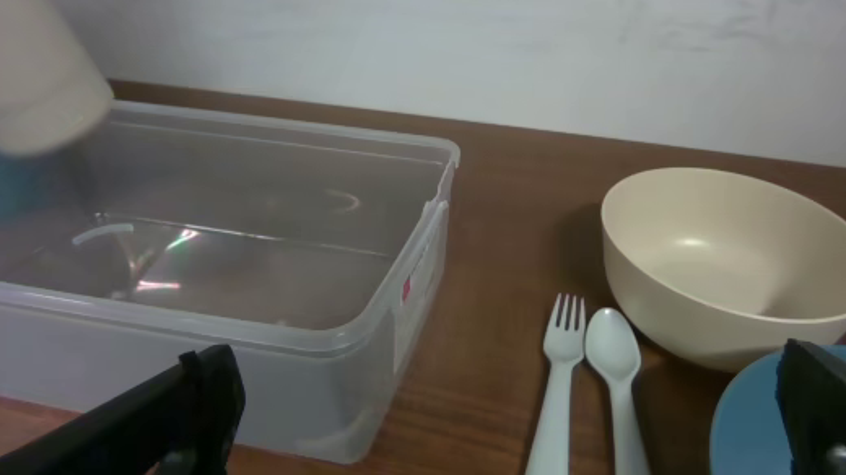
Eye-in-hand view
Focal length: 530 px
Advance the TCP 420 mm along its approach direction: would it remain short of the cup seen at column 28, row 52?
no
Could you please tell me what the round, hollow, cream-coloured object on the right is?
A cream-coloured bowl
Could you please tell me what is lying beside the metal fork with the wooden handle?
The fork actually looks like white plastic all over, and a spoon lies beside it.
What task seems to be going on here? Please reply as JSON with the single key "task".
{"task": "handling tableware next to a clear storage bin, possibly packing it away"}
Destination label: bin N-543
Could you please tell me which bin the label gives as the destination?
The label gives bin N-543 as the destination.
